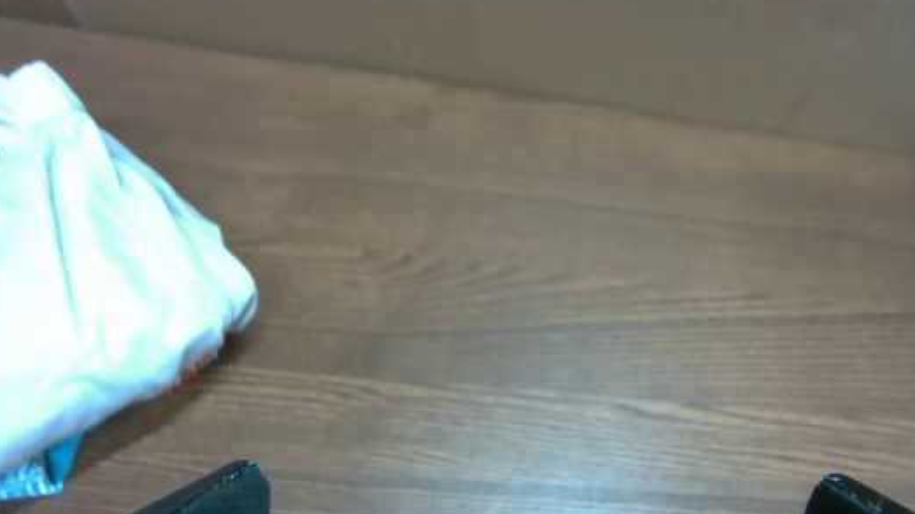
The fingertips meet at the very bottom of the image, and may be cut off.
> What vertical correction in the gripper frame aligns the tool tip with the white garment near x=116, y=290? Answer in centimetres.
down by 7
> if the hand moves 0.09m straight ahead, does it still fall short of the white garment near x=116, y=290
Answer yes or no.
Yes.
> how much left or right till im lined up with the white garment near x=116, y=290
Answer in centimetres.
left by 25
